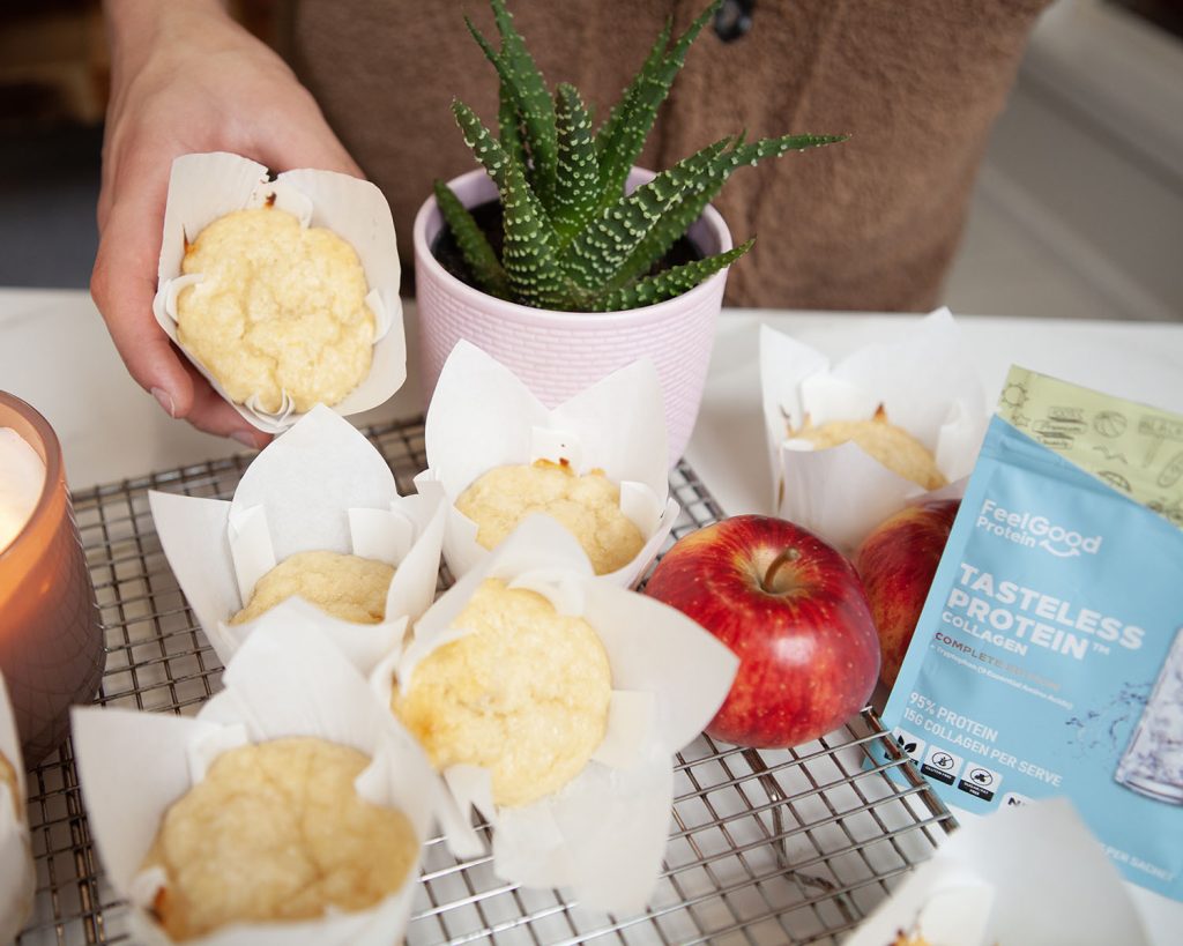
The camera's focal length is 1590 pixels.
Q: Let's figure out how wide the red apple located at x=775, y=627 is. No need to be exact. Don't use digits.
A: three inches
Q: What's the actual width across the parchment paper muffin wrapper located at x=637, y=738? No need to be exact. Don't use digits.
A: five inches
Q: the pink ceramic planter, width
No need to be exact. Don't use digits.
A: four inches
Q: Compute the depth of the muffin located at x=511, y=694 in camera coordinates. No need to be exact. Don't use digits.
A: twenty inches
